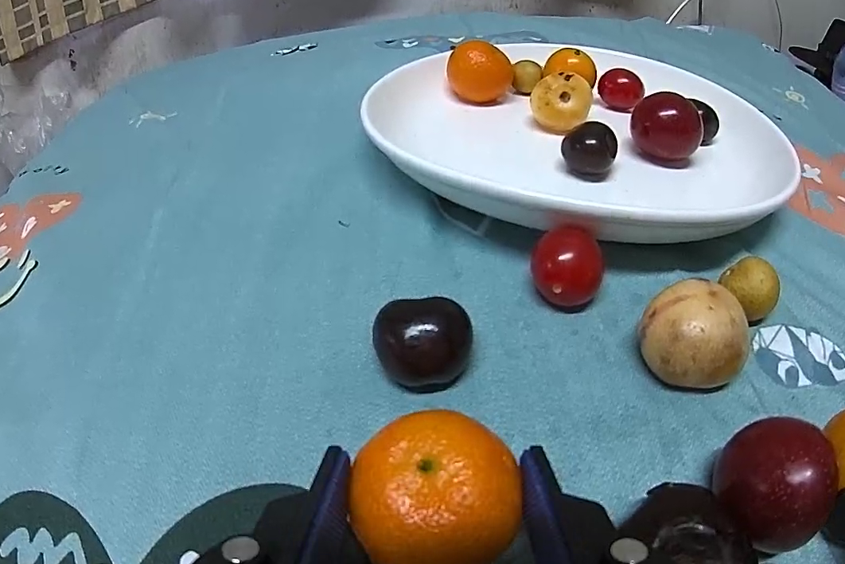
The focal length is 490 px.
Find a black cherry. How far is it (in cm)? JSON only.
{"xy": [422, 342], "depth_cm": 15.0}
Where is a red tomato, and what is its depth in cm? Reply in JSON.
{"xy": [566, 267], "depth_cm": 16.9}
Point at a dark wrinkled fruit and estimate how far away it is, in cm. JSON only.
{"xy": [700, 531], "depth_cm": 10.0}
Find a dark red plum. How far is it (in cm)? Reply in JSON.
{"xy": [779, 483], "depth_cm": 9.8}
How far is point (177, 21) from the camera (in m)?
0.799
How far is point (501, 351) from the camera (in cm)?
16.9
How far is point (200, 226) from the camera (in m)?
0.232
